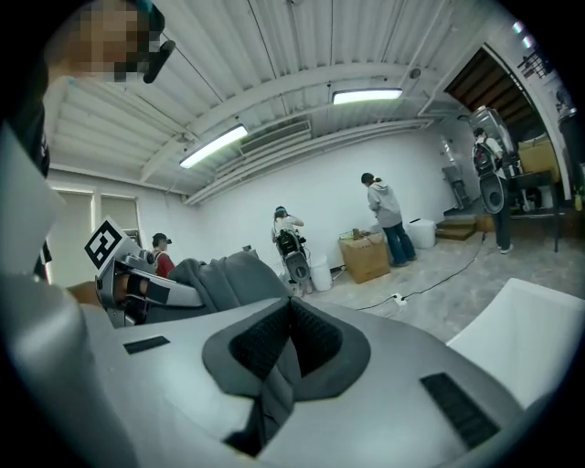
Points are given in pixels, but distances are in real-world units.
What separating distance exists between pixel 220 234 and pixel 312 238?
211.3 centimetres

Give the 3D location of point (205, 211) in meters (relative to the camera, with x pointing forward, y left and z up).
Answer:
(3.102, 2.203, 0.496)

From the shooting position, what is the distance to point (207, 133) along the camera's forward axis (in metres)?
1.642

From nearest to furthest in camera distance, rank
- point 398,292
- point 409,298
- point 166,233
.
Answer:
point 409,298, point 398,292, point 166,233

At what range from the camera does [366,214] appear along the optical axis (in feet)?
8.423

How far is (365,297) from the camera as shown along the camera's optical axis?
1499 millimetres

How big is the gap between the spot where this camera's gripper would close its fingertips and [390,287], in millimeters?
1952

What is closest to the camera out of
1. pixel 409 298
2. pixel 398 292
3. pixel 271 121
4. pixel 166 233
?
pixel 409 298

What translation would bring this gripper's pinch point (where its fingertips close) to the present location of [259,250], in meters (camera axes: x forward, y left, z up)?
(2.807, 0.730, -0.368)

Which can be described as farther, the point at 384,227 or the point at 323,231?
the point at 323,231

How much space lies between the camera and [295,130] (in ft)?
6.640

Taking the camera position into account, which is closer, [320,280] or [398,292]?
[398,292]

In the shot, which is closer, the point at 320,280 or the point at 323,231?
the point at 320,280

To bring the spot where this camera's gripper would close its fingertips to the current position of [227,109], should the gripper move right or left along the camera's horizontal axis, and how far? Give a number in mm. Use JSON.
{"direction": "left", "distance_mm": 791}

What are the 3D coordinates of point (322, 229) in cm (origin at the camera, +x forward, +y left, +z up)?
(270.8, -57.4, 3.0)

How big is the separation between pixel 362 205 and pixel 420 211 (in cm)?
142.6

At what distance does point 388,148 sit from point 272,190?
9.139ft

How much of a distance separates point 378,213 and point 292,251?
56.20 inches

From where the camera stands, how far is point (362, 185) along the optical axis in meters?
2.573

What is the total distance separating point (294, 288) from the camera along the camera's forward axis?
7.998 ft

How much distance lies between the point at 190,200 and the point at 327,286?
331.9 cm

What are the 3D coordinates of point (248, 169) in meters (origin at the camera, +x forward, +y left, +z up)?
(2.518, 0.888, 1.219)

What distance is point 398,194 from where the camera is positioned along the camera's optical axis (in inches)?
96.72

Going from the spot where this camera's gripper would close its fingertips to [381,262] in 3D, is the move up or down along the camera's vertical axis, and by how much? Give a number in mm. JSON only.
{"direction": "down", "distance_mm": 412}

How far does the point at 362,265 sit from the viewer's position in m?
1.860

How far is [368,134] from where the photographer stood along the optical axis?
2.382 meters

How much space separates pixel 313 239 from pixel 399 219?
158.9 cm
